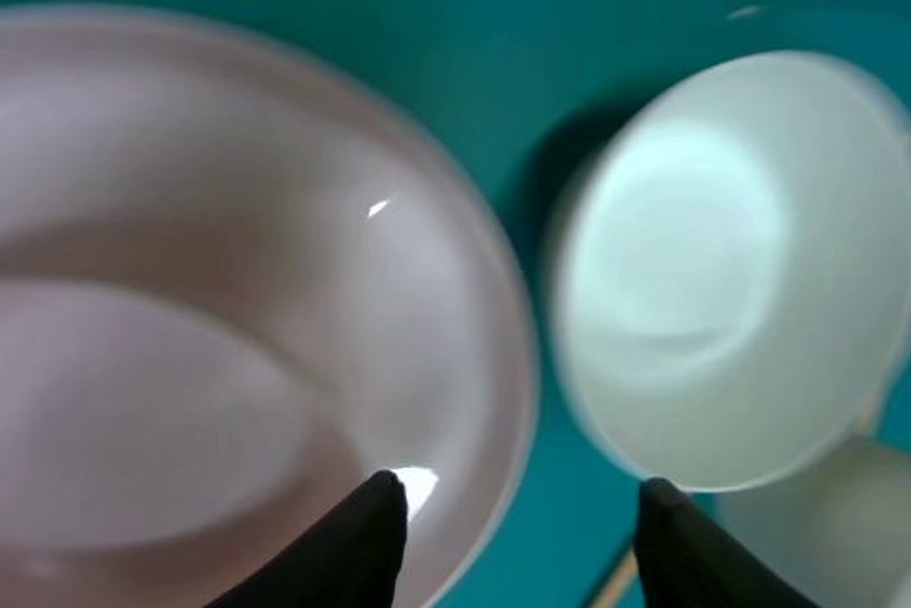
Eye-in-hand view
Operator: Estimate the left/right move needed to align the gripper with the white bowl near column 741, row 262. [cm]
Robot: It's 8cm to the right.
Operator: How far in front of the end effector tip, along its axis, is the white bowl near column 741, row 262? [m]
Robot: That'd be 0.11m.
